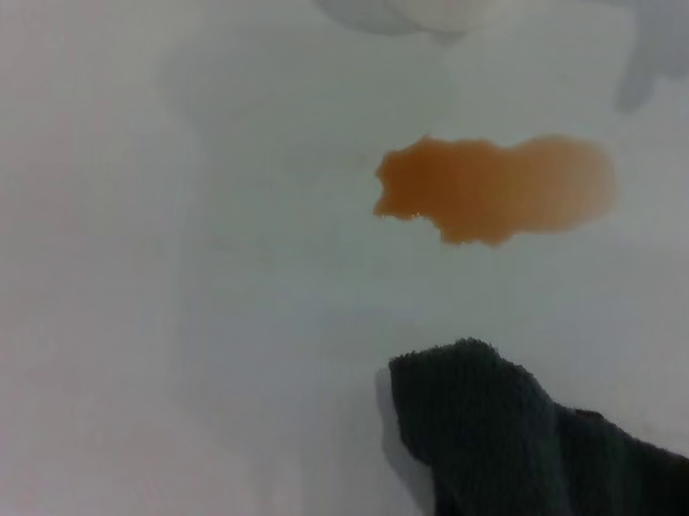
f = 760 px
Input: If only the left half of the picture were kept, would the stain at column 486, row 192 be cropped out?
Output: yes
Input: Were the photo reflected across its horizontal midline, where would the stain end up, right or left?
Output: right
